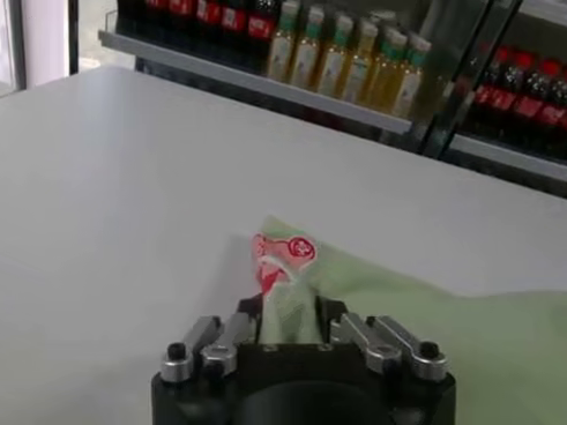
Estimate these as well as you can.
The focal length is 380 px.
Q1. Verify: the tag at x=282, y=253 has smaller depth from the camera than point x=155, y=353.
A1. No.

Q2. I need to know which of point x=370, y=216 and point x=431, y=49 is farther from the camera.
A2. Point x=431, y=49.

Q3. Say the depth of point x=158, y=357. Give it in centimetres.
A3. Approximately 17.7 cm.

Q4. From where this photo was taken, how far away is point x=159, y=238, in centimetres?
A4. Approximately 24.4 cm.

